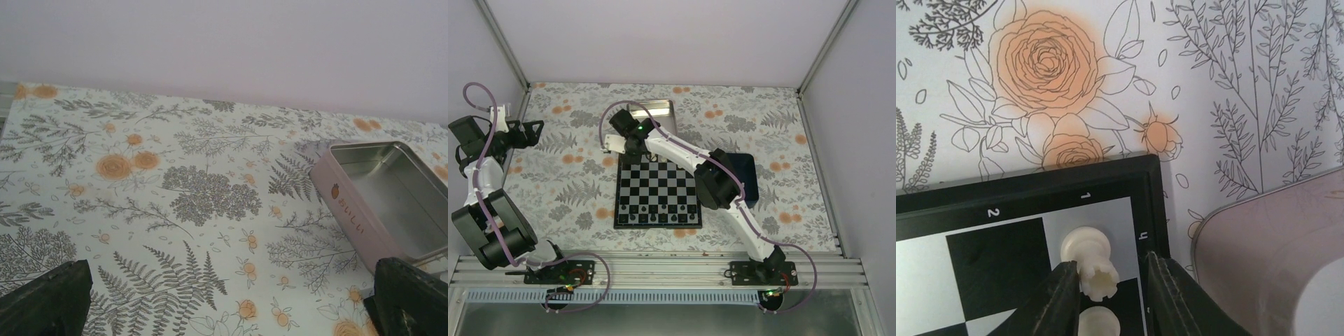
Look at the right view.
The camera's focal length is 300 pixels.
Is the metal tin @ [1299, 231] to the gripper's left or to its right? right
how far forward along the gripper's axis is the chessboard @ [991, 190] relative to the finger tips 0.6 in
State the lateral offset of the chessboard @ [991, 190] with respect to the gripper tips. 1.7 in left
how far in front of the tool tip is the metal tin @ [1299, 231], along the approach 0.7 in
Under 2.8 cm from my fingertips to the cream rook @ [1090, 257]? yes
